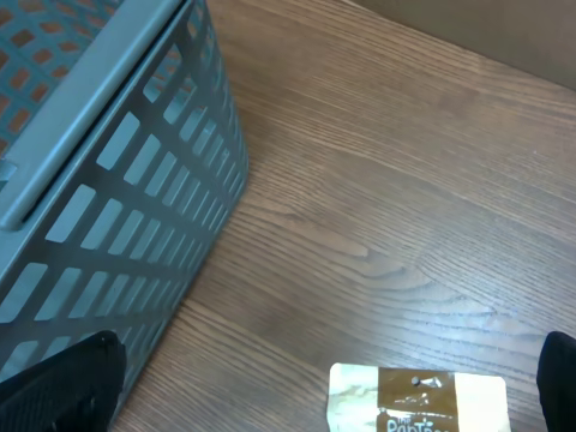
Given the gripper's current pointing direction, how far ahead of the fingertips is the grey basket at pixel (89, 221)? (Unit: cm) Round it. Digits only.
8
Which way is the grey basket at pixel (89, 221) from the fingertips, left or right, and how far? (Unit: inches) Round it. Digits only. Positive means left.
4
